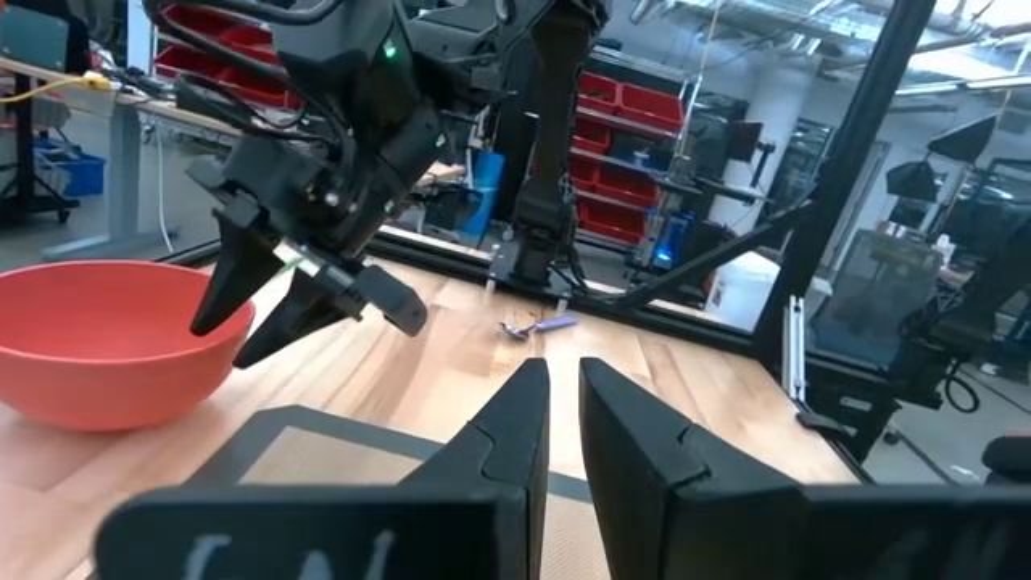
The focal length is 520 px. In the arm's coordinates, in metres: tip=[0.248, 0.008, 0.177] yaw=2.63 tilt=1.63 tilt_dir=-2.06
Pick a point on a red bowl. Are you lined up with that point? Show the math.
Red bowl: at (108, 369)
Going straight down, the gripper lands: below the image
Error right in the image ≈ -0.206 m
Error up in the image ≈ 0.156 m
Image right, in the arm's axes = (cos(yaw), sin(yaw)) = (cos(2.63), sin(2.63)) = (-0.872, 0.490)
Image up, in the arm's axes = (-sin(yaw), cos(yaw)) = (-0.490, -0.872)
Move = error right * image right + error up * image up = -0.206 * (-0.872, 0.490) + 0.156 * (-0.490, -0.872) = (0.103, -0.237) m
New position = tip + move = (0.248, 0.008) + (0.103, -0.237) = (0.351, -0.229) m
Length of the move = sqrt(0.103^2 + (-0.237)^2) = 0.258 m
Lined up (within 0.02 m)? 0.258 >= 0.02, so no
